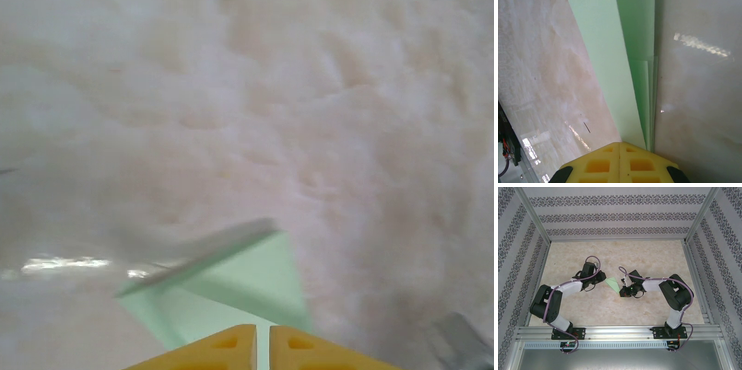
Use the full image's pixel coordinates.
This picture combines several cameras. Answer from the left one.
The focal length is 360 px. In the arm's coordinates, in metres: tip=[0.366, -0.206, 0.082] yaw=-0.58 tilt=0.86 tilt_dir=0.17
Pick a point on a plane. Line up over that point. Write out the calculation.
Plane: at (249, 280)
Spot straight below the gripper: (150, 305)
Gap right in the image: about 0.049 m
Gap up in the image: about 0.007 m
Image right, in the arm's axes = (cos(yaw), sin(yaw)) = (cos(-0.58), sin(-0.58)) = (0.836, -0.548)
Image up, in the arm's axes = (-sin(yaw), cos(yaw)) = (0.548, 0.836)
Move = gap right * image right + gap up * image up = 0.049 * (0.836, -0.548) + 0.007 * (0.548, 0.836) = (0.045, -0.021) m
Goal = tip + move = (0.366, -0.206) + (0.045, -0.021) = (0.411, -0.227) m
Distance to move = sqrt(0.045^2 + (-0.021)^2) = 0.050 m
Lined up before the move (within 0.02 m)? 0.050 >= 0.02, so no
